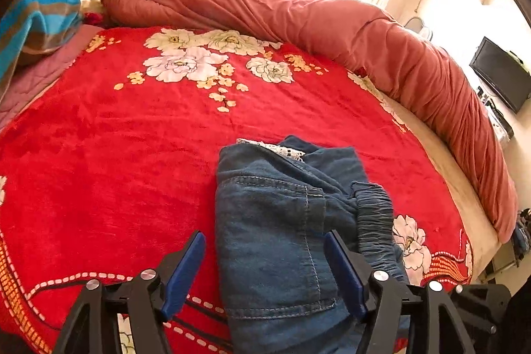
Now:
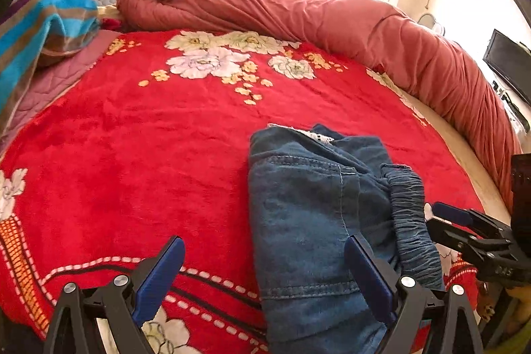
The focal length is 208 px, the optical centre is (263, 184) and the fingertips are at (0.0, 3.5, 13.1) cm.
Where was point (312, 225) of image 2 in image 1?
[275, 249]
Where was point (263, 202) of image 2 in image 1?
[228, 226]
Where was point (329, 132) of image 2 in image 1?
[302, 144]
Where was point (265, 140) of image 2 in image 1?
[233, 158]
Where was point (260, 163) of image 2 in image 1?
[226, 182]
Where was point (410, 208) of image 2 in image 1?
[377, 231]
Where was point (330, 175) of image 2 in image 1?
[296, 198]
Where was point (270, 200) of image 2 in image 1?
[234, 224]
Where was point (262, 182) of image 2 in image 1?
[227, 203]
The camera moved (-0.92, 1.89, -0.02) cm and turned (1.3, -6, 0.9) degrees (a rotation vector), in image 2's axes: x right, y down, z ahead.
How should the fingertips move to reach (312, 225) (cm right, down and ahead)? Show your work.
In image 1: (275, 249)
Lens distortion: small
With the camera's turn undone = (275, 249) rotated by (-1.3, 6, -0.9) degrees = (298, 255)
Parallax in y = 255 - 225 = 30 px
Pixels from centre = 255 - 184 = 71 px
Depth = (focal length * move down - pixels from centre * move ahead) / parallax = (208 * 1.89 - 71 * (-0.02)) / 30 = (393.12 - (-1.42)) / 30 = 394.54 / 30 = 13.2 cm
Right of the camera ≈ 3.2 cm
Down from the camera ≈ 2.7 cm
Offset = (right, down, depth) - fingertips = (3.2, 2.7, 13.2) - (0.0, 3.5, 13.1) = (3.2, -0.8, 0.1) cm
Is that point where the fingertips would close? maybe
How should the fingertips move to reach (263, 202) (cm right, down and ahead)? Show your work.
In image 1: (228, 226)
Lens distortion: small
With the camera's turn undone = (228, 226) rotated by (-1.3, 6, -0.9) degrees = (251, 231)
Parallax in y = 231 - 202 = 29 px
Pixels from centre = 231 - 184 = 47 px
Depth = (focal length * move down - pixels from centre * move ahead) / parallax = (208 * 1.89 - 47 * (-0.02)) / 29 = (393.12 - (-0.94)) / 29 = 394.06 / 29 = 13.6 cm
Right of the camera = (x - centre x) * depth / focal length = (263 - 263) * 13.6 / 208 = 0.0 cm
Down from the camera = (y - centre y) * depth / focal length = (202 - 184) * 13.6 / 208 = 1.2 cm
Offset = (right, down, depth) - fingertips = (0.0, 1.2, 13.6) - (0.0, 3.5, 13.1) = (0.0, -2.3, 0.5) cm
Is that point where the fingertips would close? no
